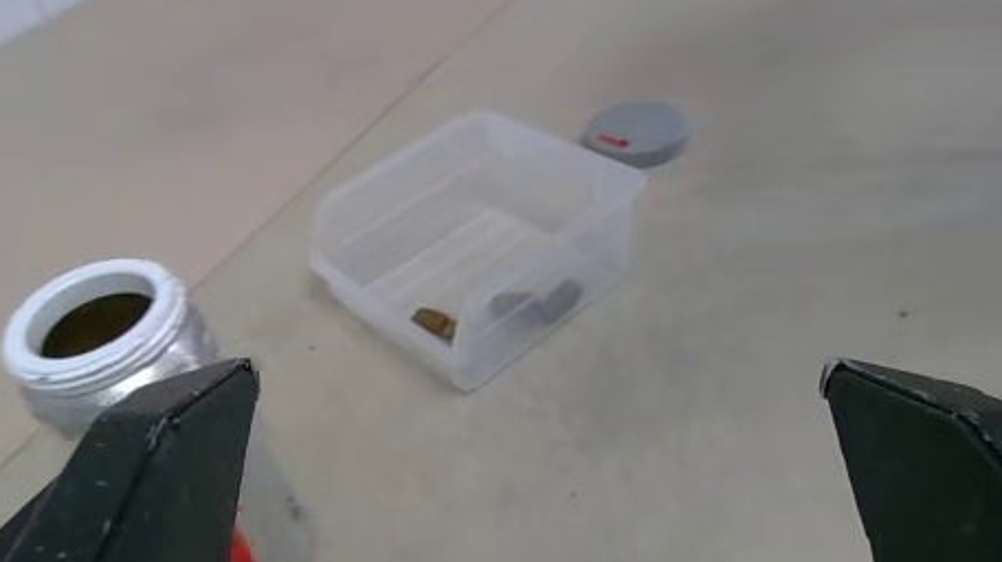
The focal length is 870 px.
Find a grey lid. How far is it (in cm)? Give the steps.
Pixel: (638, 132)
Endpoints: (583, 135), (686, 135)
Size in the image = 686 - 583 = 103 px
Physical size ≈ 4.8 cm
Distance from the camera = focal length × physical size / size in the image = 870 × 4.8 / 103 = 40.5 cm
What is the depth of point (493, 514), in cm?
27.7
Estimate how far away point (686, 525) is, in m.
0.261
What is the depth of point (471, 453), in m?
0.297
